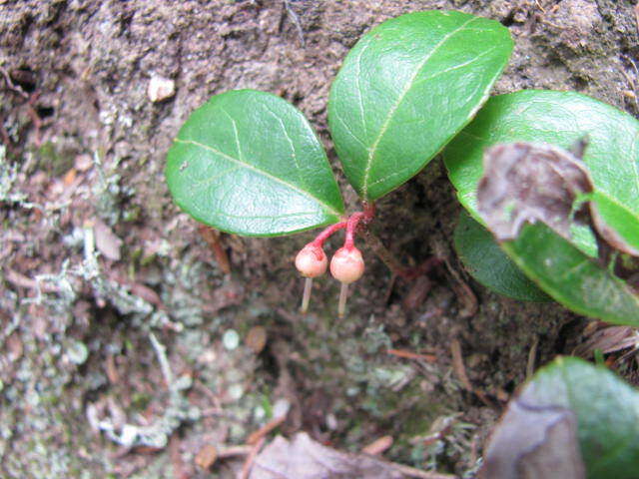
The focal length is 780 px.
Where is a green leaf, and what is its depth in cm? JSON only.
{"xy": [410, 93], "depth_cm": 11.9}
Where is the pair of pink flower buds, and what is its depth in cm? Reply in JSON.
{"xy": [338, 261], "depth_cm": 11.9}
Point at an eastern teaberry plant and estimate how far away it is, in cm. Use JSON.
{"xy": [366, 131], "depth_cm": 12.2}
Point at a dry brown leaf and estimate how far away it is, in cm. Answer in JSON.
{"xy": [539, 193], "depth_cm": 9.9}
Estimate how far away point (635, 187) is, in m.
0.114
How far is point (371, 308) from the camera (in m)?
0.153
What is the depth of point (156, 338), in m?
0.162
